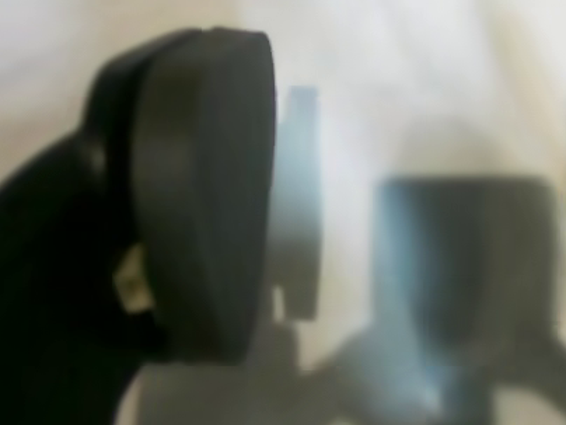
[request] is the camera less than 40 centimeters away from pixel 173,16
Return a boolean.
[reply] true
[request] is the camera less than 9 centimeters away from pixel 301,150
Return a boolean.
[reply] false
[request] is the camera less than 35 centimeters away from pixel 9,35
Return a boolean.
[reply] true
